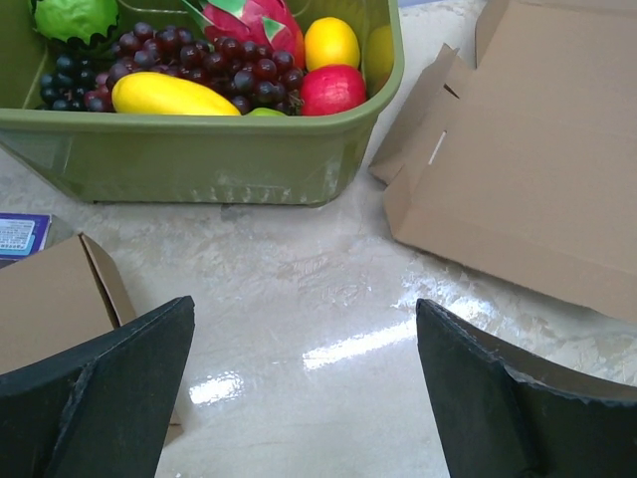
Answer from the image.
(1) If the photo were mistakenly rotated 180 degrees and then flipped left-to-right, which side of centre would the box at (63,296) be on, right or left? Format: JSON
Solution: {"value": "left"}
(2) With columns numbered from the left edge, is the column shift that would bring the box at (63,296) to the centre positive or negative? Format: JSON
Solution: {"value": "positive"}
